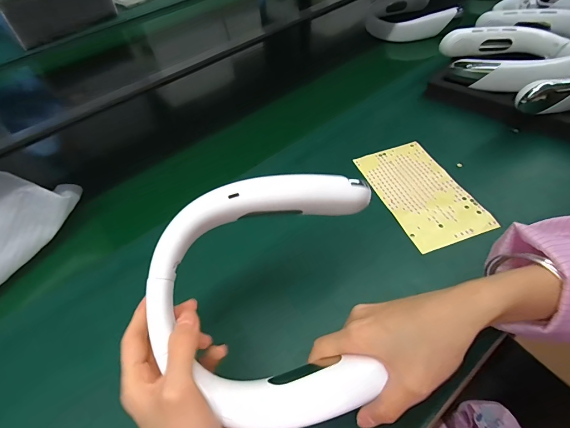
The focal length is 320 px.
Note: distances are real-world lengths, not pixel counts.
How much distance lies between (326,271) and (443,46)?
1.698 ft

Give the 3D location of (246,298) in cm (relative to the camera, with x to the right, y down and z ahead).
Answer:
(-4.7, 9.9, 38.2)

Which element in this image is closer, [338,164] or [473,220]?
[473,220]

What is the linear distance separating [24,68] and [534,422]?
6.240 ft

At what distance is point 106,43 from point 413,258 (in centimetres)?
129.1

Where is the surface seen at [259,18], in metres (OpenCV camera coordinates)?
(-0.142, -1.070, 1.711)

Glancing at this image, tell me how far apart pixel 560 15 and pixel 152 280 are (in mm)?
782

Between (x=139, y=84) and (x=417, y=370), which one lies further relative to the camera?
(x=139, y=84)

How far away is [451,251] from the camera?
1.362ft

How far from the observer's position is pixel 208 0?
1.535 meters

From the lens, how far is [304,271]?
1.344ft

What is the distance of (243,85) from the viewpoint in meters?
1.935

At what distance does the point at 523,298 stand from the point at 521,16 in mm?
673

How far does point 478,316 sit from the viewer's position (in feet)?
0.771

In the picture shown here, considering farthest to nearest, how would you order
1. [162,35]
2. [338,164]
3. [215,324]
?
1. [162,35]
2. [338,164]
3. [215,324]

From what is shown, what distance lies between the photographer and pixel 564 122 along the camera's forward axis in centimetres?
51.3

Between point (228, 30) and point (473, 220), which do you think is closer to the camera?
point (473, 220)

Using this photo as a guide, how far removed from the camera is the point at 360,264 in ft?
1.393

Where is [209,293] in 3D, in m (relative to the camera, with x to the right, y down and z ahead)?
(-0.088, 0.092, 0.371)

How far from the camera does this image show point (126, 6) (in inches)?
43.81

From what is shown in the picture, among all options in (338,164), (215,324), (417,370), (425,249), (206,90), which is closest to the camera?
(417,370)

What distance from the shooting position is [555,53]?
1.952ft

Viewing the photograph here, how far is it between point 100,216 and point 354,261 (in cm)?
45.3
